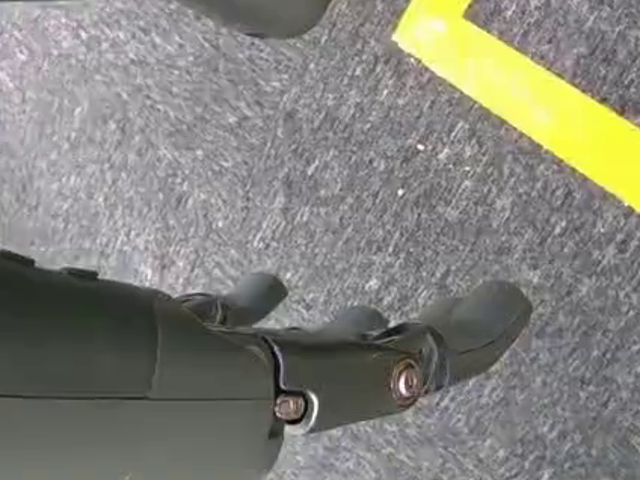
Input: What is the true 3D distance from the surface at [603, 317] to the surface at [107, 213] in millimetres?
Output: 753 mm.
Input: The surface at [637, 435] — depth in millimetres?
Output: 612 mm.
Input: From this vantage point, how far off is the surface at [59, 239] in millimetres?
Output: 1149 mm.
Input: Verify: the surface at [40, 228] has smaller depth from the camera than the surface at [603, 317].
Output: No.
